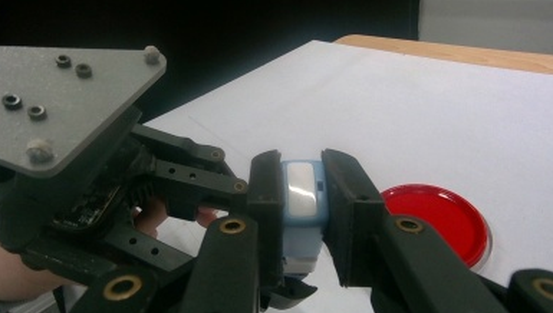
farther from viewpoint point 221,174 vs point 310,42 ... point 310,42
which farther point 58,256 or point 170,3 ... point 170,3
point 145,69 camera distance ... 0.11 m
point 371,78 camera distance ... 0.42 m
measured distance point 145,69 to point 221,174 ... 0.06 m
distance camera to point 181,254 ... 0.13 m
